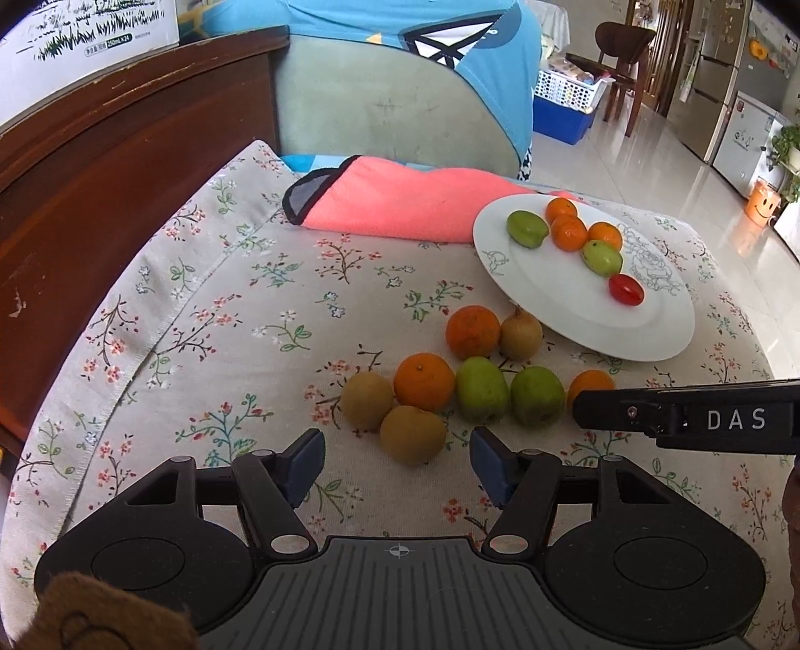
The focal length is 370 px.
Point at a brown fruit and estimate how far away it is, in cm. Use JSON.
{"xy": [411, 433], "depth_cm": 16.7}
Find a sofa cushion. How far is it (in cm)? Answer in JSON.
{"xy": [390, 116], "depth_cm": 38.9}
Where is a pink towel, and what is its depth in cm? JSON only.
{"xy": [401, 204], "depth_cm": 29.4}
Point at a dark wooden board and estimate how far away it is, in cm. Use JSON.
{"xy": [100, 199], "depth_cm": 18.2}
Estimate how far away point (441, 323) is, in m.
0.237
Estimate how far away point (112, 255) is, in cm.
20.8
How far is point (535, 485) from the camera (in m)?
0.082
